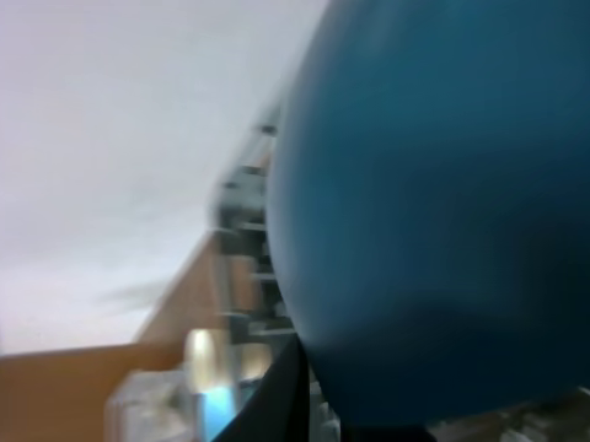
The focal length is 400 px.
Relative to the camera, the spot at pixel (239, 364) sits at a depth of 38.0 centimeters.
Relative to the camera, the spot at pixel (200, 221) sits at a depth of 71.8 centimeters.
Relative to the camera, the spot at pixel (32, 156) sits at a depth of 50.4 centimeters.
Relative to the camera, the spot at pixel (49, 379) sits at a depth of 118.3 centimeters.
